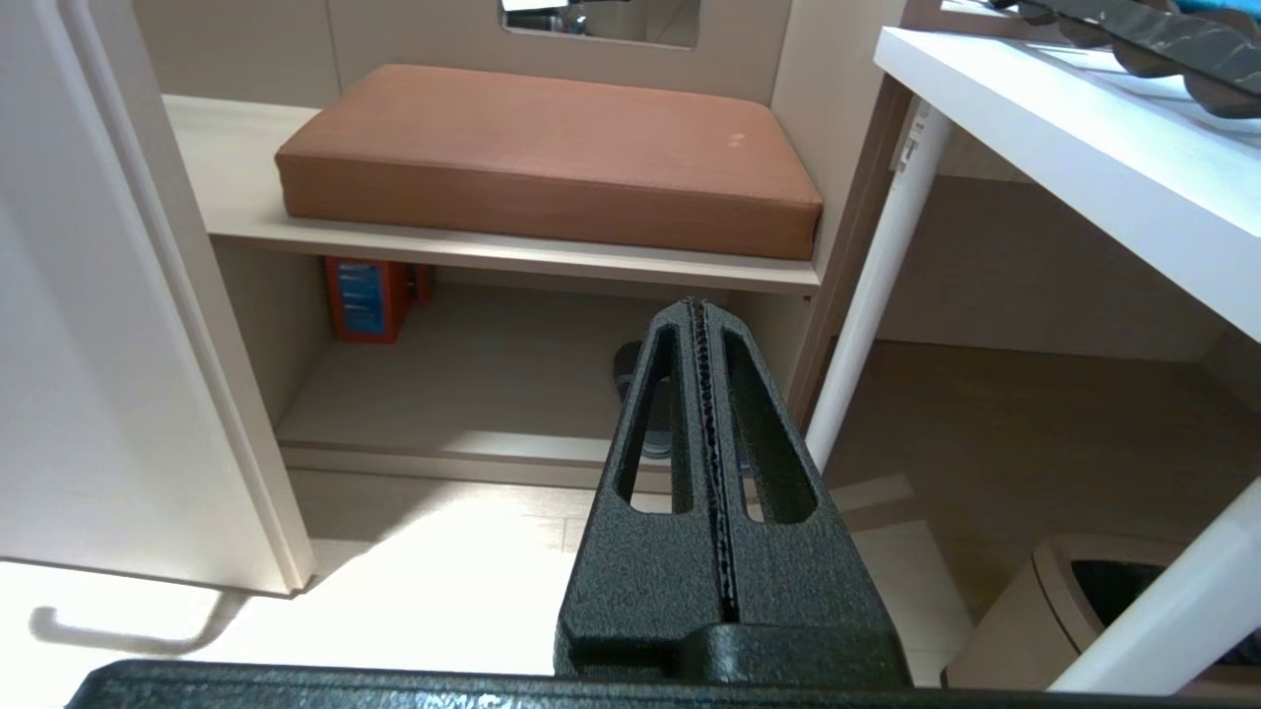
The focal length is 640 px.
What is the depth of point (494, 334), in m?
1.24
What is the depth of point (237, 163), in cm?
89.7
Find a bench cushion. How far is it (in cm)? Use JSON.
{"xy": [552, 157], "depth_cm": 81.0}
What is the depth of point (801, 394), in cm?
90.9
